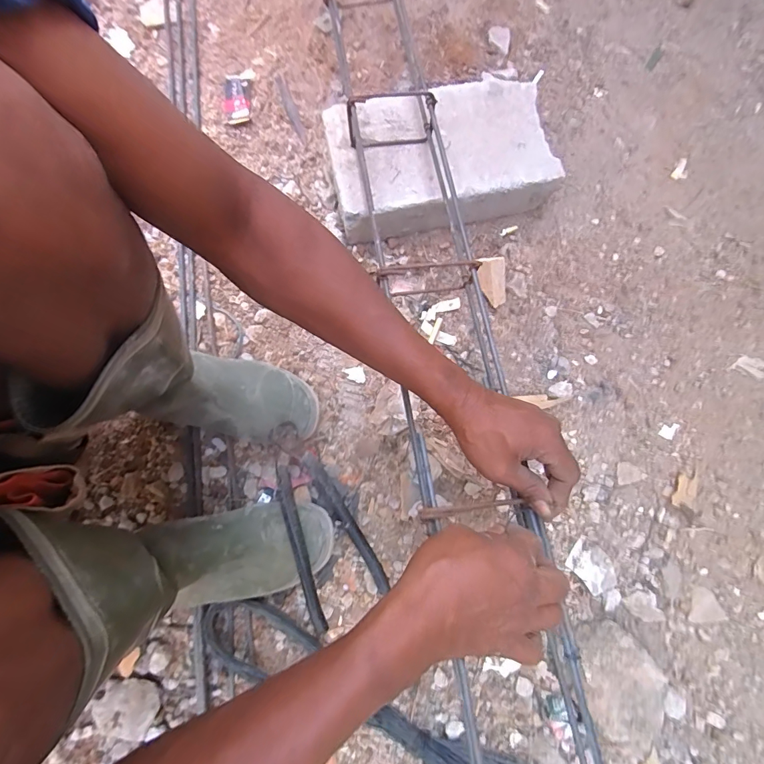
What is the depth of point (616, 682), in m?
0.433
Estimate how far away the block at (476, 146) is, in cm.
61.4
